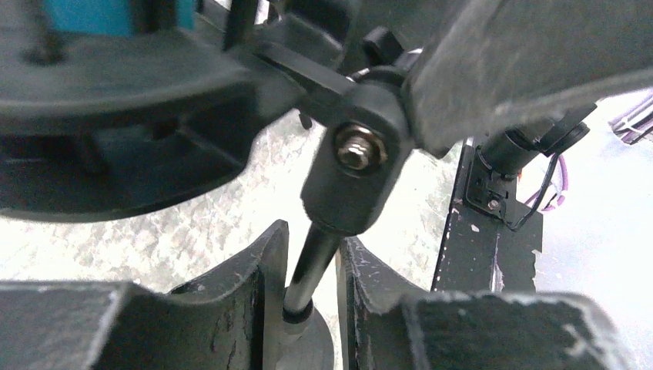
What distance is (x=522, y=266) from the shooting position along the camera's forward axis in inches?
15.45

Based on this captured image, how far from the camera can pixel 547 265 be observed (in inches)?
15.87

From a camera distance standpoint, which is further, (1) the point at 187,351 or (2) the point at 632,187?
(2) the point at 632,187

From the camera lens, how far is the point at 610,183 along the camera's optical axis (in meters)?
0.53

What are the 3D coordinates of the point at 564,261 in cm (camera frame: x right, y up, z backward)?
(29.9, -9.3, -41.3)

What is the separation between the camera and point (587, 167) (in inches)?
21.23

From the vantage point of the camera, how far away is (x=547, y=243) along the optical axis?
0.42 metres

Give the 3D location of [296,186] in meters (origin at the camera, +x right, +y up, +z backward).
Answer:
(-0.034, 0.001, -0.386)

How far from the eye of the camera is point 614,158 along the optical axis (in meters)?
0.57

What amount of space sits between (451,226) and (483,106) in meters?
0.38

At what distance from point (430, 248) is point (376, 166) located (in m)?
0.34

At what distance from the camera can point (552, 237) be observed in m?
0.43

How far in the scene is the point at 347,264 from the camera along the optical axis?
96mm

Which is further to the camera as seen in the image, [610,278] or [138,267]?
[610,278]

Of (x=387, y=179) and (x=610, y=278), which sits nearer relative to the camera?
(x=387, y=179)

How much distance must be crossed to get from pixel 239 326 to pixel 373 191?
37mm

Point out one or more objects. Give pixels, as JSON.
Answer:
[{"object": "pole", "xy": [308, 270]}]
